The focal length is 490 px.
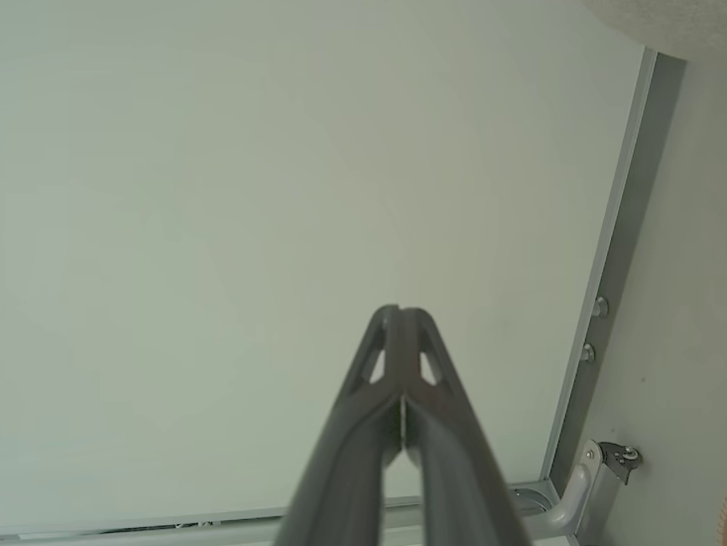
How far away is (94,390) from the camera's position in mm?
764

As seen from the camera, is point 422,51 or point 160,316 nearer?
point 422,51

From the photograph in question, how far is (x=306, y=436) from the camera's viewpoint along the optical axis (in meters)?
0.84

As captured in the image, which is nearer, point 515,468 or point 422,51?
point 422,51

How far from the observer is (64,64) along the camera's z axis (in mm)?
599

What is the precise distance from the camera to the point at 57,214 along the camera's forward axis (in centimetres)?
66.3

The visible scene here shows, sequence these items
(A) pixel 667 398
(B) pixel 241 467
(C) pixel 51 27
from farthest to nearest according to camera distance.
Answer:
(B) pixel 241 467, (A) pixel 667 398, (C) pixel 51 27

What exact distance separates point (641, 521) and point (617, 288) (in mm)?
406

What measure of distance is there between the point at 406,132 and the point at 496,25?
0.540ft

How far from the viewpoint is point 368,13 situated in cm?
60.1

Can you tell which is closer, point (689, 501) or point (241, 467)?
point (689, 501)

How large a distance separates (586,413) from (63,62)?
102.6 cm

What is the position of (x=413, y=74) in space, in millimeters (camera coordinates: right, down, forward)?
(64, -249, 630)

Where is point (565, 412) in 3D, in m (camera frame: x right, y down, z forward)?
(0.381, 0.261, 0.868)

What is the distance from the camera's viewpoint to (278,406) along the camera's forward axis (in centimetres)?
81.3

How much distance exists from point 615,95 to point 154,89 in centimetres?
58.7

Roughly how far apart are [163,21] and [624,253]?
0.73 metres

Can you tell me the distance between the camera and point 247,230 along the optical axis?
698mm

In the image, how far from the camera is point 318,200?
690 mm

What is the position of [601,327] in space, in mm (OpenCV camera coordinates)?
(443, 99, 868)

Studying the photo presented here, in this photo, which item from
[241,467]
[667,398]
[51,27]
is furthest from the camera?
[241,467]

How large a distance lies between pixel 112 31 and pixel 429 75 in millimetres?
377

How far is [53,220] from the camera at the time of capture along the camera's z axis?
66.5cm
